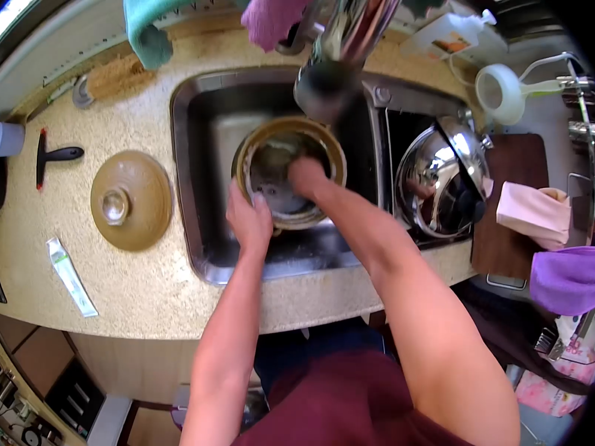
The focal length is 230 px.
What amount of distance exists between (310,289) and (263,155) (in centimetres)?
34.2

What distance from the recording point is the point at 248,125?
54.2 cm

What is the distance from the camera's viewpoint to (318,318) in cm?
43.3

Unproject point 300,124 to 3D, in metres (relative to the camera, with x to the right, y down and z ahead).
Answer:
(0.008, -0.183, 0.402)

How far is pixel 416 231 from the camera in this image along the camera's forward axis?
0.50m

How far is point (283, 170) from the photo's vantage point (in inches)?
22.59

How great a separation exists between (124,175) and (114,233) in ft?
0.33

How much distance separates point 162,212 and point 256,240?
0.16 metres

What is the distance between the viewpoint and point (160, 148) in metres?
0.31

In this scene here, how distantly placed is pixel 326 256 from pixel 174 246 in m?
0.29

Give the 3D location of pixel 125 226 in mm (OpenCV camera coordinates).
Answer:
(-266, 4, 285)

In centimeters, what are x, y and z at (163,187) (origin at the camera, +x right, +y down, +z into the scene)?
(-20.7, -5.8, 31.4)

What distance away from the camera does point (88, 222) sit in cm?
30.1

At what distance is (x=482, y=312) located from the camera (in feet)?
1.46

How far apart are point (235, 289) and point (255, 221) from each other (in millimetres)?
119

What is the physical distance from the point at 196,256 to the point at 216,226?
15.4 cm

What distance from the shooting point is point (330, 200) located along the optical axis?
0.37 meters

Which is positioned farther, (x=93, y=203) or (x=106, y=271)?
(x=106, y=271)

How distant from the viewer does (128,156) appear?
0.29 meters
